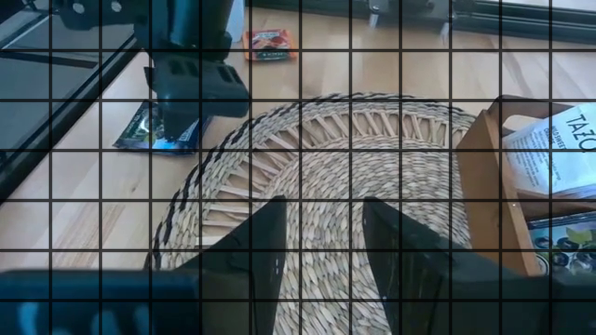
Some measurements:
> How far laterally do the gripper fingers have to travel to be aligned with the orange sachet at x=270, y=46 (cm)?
Maybe 4.7 cm to the left.
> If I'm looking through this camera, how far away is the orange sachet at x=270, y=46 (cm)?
It's roughly 38.4 cm from the lens.
